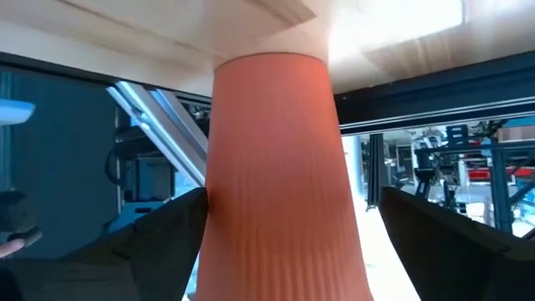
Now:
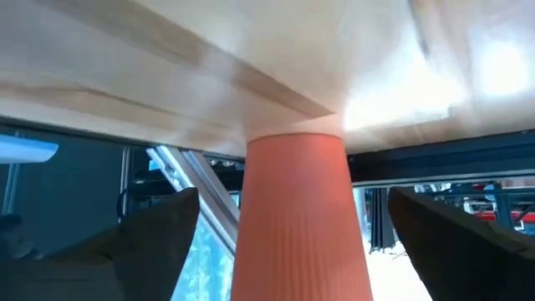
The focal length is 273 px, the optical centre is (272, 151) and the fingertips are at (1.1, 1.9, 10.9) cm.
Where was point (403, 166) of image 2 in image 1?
[401, 101]
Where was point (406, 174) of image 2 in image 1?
[405, 110]
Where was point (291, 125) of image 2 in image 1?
[264, 40]
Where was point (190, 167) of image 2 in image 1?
[161, 109]
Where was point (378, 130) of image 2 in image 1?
[374, 53]
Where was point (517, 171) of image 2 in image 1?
[519, 99]
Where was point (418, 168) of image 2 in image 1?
[418, 102]
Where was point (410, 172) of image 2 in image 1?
[410, 108]
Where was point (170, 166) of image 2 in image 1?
[138, 108]
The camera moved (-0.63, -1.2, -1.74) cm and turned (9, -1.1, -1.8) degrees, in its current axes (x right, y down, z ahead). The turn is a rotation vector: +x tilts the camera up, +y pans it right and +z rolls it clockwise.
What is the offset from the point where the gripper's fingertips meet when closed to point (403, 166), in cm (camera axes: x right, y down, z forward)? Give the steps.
Same point in image 1: (401, 101)
Lens distortion: small
Corrected for the turn = (401, 101) rotated by (-9, 1.1, 1.8) degrees = (406, 148)
Disparity in y = 148 - 166 = -18 px
Pixels from centre = 148 - 151 = -3 px
Depth = (focal length × move down - pixels from centre × move ahead) / disparity = (273 × (-1.2) - (-3) × (-1.74)) / (-18) = (-327.6 - 5.22) / (-18) = -332.82 / (-18) = 18.5 cm
Right of the camera = (x - centre x) × depth / focal length = (403 - 272) × 18.5 / 273 = 8.9 cm
Down from the camera = (y - centre y) × depth / focal length = (166 - 151) × 18.5 / 273 = 1.0 cm
Offset = (right, down, depth) - fingertips = (8.9, 1.0, 18.5) - (1.1, 1.9, 10.9) = (7.8, -0.9, 7.6) cm
Between the fingers? no
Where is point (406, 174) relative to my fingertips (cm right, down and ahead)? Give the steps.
Same point in image 1: (405, 110)
Lens distortion: small
Corrected for the turn = (405, 110) rotated by (-9, 1.1, 1.8) degrees = (411, 157)
Disparity in y = 157 - 174 = -17 px
Pixels from centre = 157 - 151 = 6 px
Depth = (focal length × move down - pixels from centre × move ahead) / disparity = (273 × (-1.2) - 6 × (-1.74)) / (-17) = (-327.6 - (-10.44)) / (-17) = -317.16 / (-17) = 18.7 cm
Right of the camera = (x - centre x) × depth / focal length = (406 - 272) × 18.7 / 273 = 9.2 cm
Down from the camera = (y - centre y) × depth / focal length = (174 - 151) × 18.7 / 273 = 1.6 cm
Offset = (right, down, depth) - fingertips = (9.2, 1.6, 18.7) - (1.1, 1.9, 10.9) = (8.1, -0.3, 7.8) cm
Between the fingers? no
